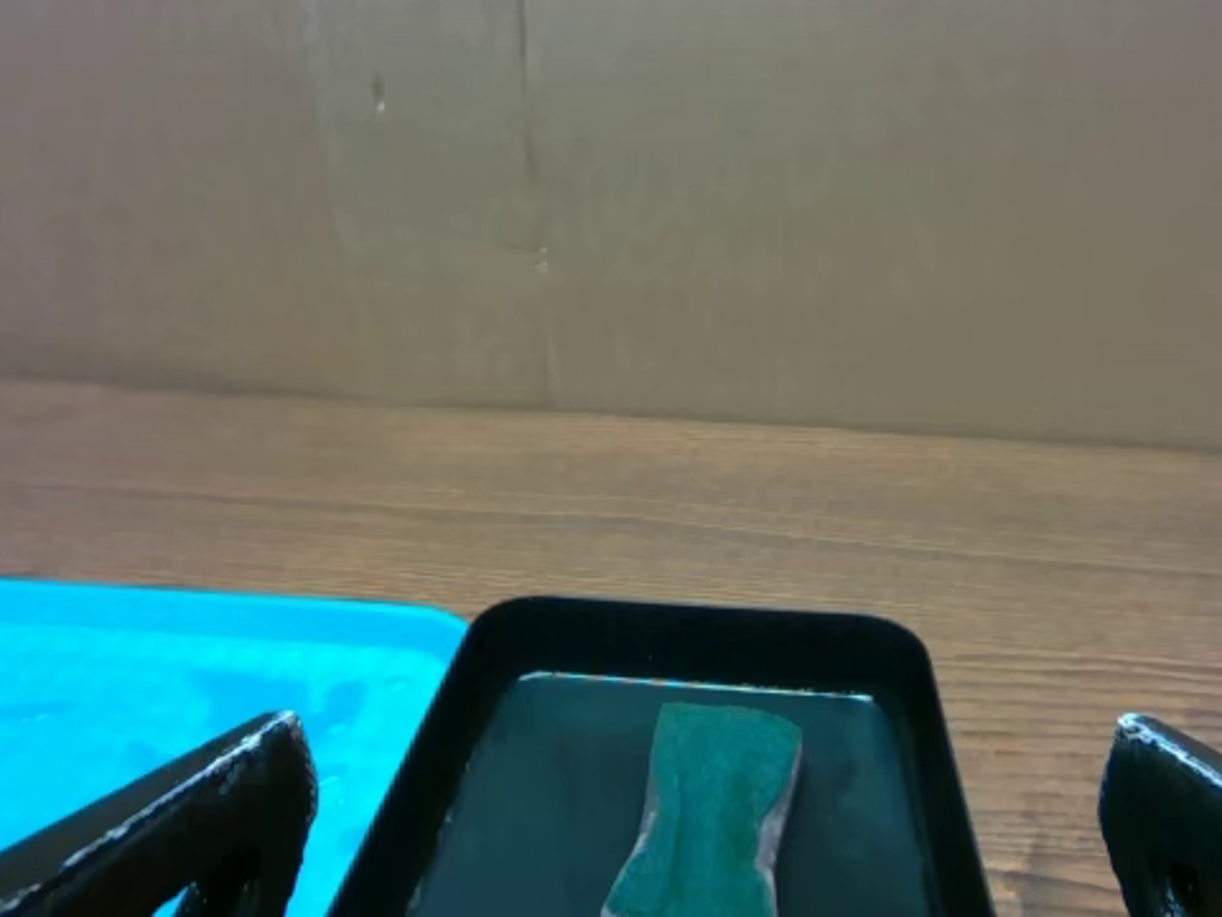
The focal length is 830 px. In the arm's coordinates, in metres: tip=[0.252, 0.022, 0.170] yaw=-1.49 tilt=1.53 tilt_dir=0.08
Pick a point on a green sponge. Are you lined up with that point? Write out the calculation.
Green sponge: pixel (716, 790)
Spot straight below the gripper: below the image
Error right in the image: about 0.007 m
Error up in the image: about 0.130 m
Image right, in the arm's axes = (cos(yaw), sin(yaw)) = (cos(-1.49), sin(-1.49)) = (0.081, -0.997)
Image up, in the arm's axes = (-sin(yaw), cos(yaw)) = (0.997, 0.081)
Move = error right * image right + error up * image up = 0.007 * (0.081, -0.997) + 0.130 * (0.997, 0.081) = (0.130, 0.004) m
New position = tip + move = (0.252, 0.022) + (0.130, 0.004) = (0.382, 0.026) m
Length of the move = sqrt(0.130^2 + 0.004^2) = 0.130 m
Lined up (within 0.02 m)? 0.130 >= 0.02, so no
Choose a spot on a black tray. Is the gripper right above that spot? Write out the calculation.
Black tray: pixel (688, 615)
Spot straight below the gripper: below the image
Error right in the image: about -0.005 m
Error up in the image: about 0.214 m
Image right, in the arm's axes = (cos(yaw), sin(yaw)) = (cos(-1.49), sin(-1.49)) = (0.081, -0.997)
Image up, in the arm's axes = (-sin(yaw), cos(yaw)) = (0.997, 0.081)
Move = error right * image right + error up * image up = -0.005 * (0.081, -0.997) + 0.214 * (0.997, 0.081) = (0.213, 0.022) m
New position = tip + move = (0.252, 0.022) + (0.213, 0.022) = (0.465, 0.044) m
Length of the move = sqrt(0.213^2 + 0.022^2) = 0.214 m
Lined up (within 0.02 m)? 0.214 >= 0.02, so no
